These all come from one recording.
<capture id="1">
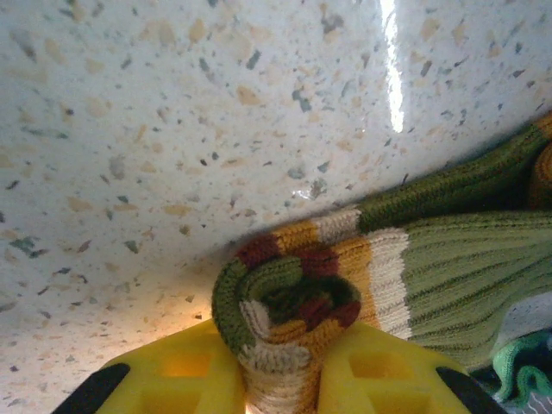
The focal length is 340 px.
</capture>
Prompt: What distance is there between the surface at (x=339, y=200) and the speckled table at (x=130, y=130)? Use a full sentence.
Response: The surface at (x=339, y=200) and the speckled table at (x=130, y=130) sit about 47 millimetres from each other.

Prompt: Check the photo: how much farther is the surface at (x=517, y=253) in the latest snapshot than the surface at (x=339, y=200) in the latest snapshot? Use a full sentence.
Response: Seen from the camera, the surface at (x=517, y=253) in the latest snapshot lies further off than the surface at (x=339, y=200) in the latest snapshot by about 26 millimetres.

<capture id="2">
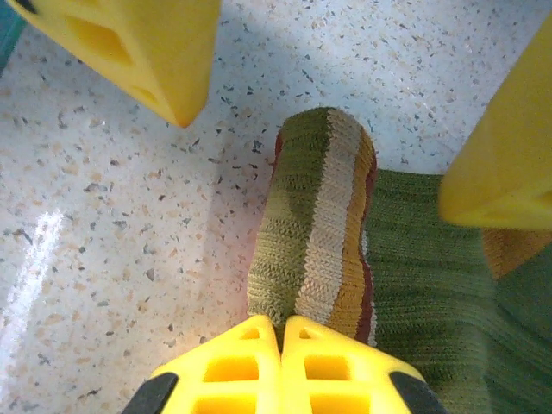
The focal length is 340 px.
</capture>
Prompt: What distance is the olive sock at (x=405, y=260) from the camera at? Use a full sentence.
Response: In this image, the depth of the olive sock at (x=405, y=260) is roughly 127 millimetres.

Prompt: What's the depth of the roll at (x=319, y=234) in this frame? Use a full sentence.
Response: The image puts the roll at (x=319, y=234) at a depth of 94 millimetres.

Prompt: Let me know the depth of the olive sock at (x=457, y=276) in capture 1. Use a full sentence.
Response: The olive sock at (x=457, y=276) in capture 1 has a depth from the camera of 101 millimetres.

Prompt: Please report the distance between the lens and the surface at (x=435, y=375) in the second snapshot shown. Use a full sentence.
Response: The surface at (x=435, y=375) in the second snapshot shown lies at roughly 111 millimetres from the camera.

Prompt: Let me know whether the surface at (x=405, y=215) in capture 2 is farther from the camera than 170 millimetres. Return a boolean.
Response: False

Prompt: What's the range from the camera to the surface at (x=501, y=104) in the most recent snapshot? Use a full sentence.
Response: From the lens, the surface at (x=501, y=104) in the most recent snapshot is about 73 millimetres away.

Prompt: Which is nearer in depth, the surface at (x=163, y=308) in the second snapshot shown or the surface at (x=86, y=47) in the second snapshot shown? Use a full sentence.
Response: Measured from the camera, the closer of the surface at (x=163, y=308) in the second snapshot shown and the surface at (x=86, y=47) in the second snapshot shown is the surface at (x=86, y=47) in the second snapshot shown.

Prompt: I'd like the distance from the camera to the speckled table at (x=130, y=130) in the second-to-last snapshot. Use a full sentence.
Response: The speckled table at (x=130, y=130) in the second-to-last snapshot sits 54 millimetres from the camera.

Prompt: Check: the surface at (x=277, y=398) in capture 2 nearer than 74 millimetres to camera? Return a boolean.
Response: True

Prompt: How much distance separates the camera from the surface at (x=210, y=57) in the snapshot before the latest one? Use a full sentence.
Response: The depth at the surface at (x=210, y=57) in the snapshot before the latest one is 51 millimetres.

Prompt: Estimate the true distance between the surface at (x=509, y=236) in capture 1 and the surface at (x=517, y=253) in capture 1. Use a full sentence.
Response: As the crow flies, the surface at (x=509, y=236) in capture 1 to the surface at (x=517, y=253) in capture 1 is 19 millimetres.

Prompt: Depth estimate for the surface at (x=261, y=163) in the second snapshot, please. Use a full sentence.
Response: Along the camera's viewing axis, the surface at (x=261, y=163) in the second snapshot is 127 millimetres out.

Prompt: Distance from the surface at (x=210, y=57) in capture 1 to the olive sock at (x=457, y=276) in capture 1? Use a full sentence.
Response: Between the olive sock at (x=457, y=276) in capture 1 and the surface at (x=210, y=57) in capture 1, the distance is 93 millimetres.

